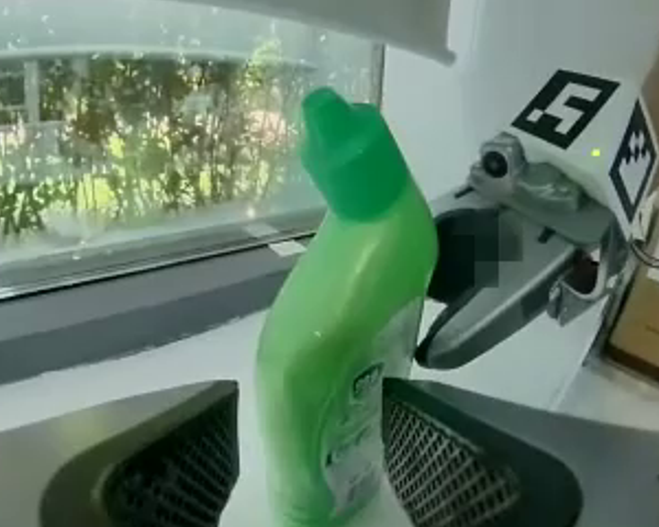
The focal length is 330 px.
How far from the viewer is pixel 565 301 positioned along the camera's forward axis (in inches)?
6.77

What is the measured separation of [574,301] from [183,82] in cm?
48.9

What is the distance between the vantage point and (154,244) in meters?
0.420

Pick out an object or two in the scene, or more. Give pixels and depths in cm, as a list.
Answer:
- bottle [341, 348]: 10.4 cm

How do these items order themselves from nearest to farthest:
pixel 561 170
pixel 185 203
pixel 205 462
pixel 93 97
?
1. pixel 205 462
2. pixel 561 170
3. pixel 93 97
4. pixel 185 203

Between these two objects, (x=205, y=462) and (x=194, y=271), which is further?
(x=194, y=271)

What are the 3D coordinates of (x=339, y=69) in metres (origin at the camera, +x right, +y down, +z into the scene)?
(0.019, -0.330, 0.505)

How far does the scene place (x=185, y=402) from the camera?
7.8cm

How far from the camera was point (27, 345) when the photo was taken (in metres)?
0.240

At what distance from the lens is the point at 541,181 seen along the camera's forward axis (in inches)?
6.13

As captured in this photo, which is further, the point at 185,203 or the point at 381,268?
the point at 185,203

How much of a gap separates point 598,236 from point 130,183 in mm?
499

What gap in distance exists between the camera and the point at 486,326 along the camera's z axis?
145mm

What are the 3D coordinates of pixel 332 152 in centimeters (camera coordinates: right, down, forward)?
(0.1, -3.7, 10.6)

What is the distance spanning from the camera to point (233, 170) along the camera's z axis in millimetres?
487

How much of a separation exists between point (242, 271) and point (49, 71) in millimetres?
358

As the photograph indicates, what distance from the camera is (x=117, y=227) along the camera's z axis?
424 mm

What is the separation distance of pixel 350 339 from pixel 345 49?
21.65 inches
